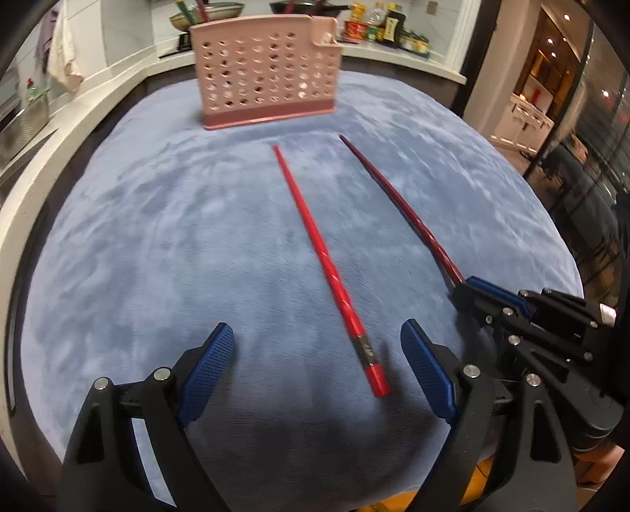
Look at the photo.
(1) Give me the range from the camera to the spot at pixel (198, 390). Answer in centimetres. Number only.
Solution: 7.3
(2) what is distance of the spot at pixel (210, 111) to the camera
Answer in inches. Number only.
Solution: 9.6
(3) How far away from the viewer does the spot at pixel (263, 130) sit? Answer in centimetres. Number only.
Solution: 25.4
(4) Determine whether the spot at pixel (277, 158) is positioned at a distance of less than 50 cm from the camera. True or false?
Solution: true
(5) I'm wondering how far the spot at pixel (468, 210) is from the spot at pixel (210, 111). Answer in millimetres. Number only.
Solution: 320
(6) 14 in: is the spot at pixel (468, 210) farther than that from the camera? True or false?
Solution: false
